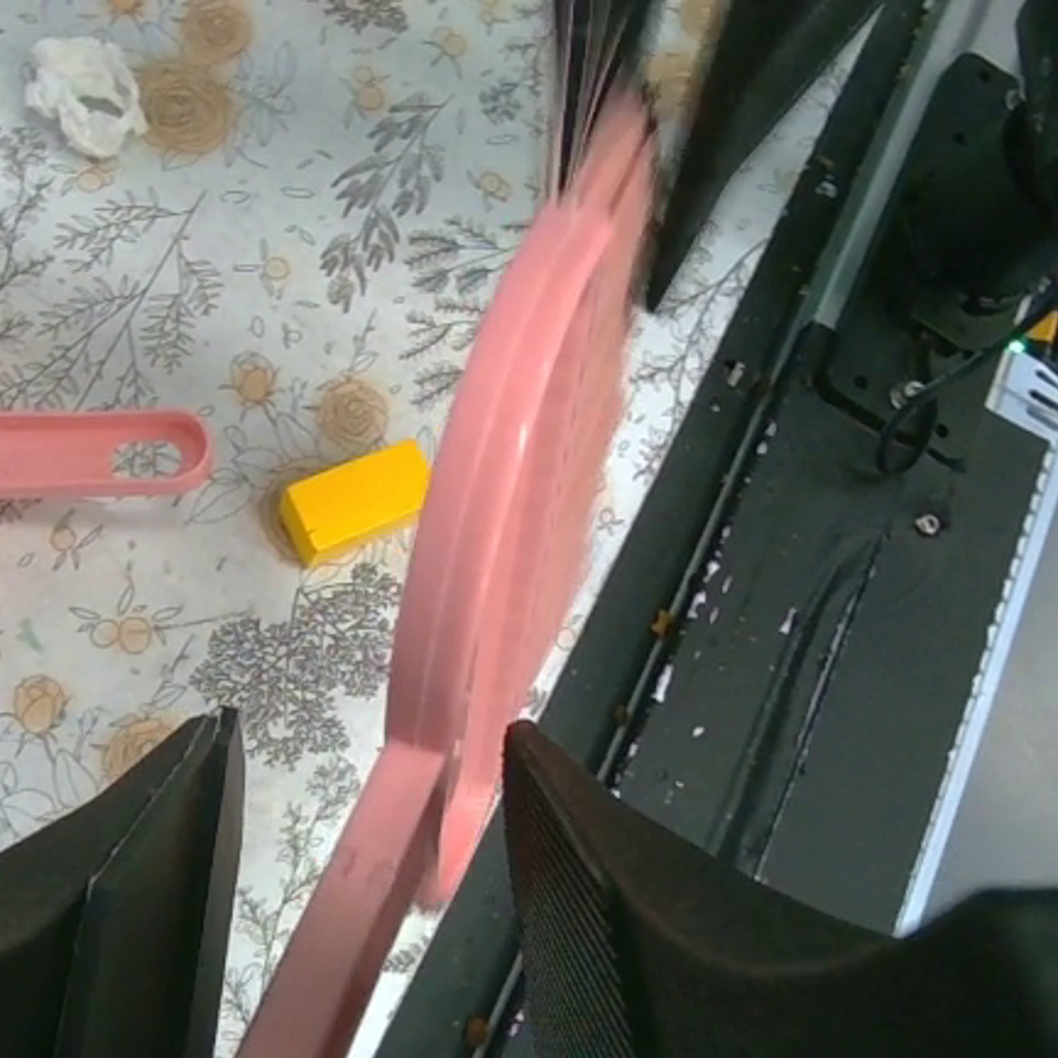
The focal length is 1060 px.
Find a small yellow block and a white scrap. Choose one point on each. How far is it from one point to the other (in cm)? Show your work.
Small yellow block: at (358, 500), depth ≈ 36.3 cm
White scrap: at (84, 86), depth ≈ 39.5 cm
Difference in the image plane ≈ 19.0 cm
Depth difference = 39.5 - 36.3 = 3.2 cm
Distance = √(difference in the image plane² + depth difference²) = √(19.0² + 3.2²) = 19.3 cm
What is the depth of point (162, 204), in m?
0.402
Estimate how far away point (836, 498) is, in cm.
42.7
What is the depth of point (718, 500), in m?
0.423
